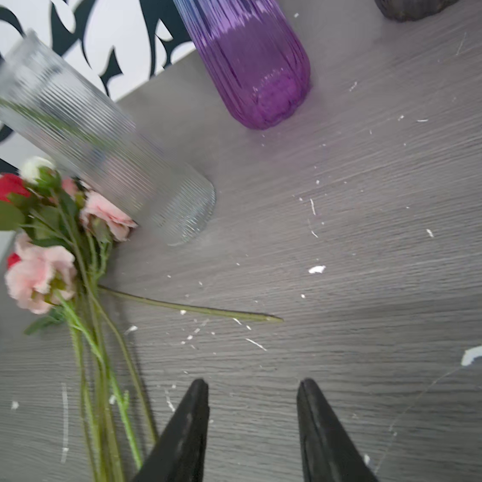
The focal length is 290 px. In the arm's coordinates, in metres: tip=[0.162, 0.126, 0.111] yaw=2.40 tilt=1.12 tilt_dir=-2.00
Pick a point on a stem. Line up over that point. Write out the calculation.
Stem: pixel (260, 317)
Spot straight below the gripper: (352, 403)
Offset right in the picture ≈ -0.064 m
Offset up in the picture ≈ 0.059 m
Picture right, in the arm's axes = (cos(yaw), sin(yaw)) = (cos(2.40), sin(2.40)) = (-0.737, 0.675)
Picture up, in the arm's axes = (-sin(yaw), cos(yaw)) = (-0.675, -0.737)
Move = offset right × picture right + offset up × picture up = -0.064 × (-0.737, 0.675) + 0.059 × (-0.675, -0.737) = (0.007, -0.087) m
New position = tip + move = (0.162, 0.126) + (0.007, -0.087) = (0.169, 0.039) m
Distance to move = √(0.007² + (-0.087)²) = 0.087 m
Already lined up (within 0.02 m)? 0.087 ≥ 0.02, so no
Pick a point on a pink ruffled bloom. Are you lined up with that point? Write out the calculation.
Pink ruffled bloom: pixel (43, 264)
Spot straight below the gripper: (352, 403)
Offset right in the picture ≈ -0.319 m
Offset up in the picture ≈ 0.142 m
Picture right, in the arm's axes = (cos(yaw), sin(yaw)) = (cos(2.40), sin(2.40)) = (-0.737, 0.675)
Picture up, in the arm's axes = (-sin(yaw), cos(yaw)) = (-0.675, -0.737)
Move = offset right × picture right + offset up × picture up = -0.319 × (-0.737, 0.675) + 0.142 × (-0.675, -0.737) = (0.139, -0.320) m
New position = tip + move = (0.162, 0.126) + (0.139, -0.320) = (0.301, -0.194) m
Distance to move = √(0.139² + (-0.320)²) = 0.349 m
Lined up (within 0.02 m)? 0.349 ≥ 0.02, so no
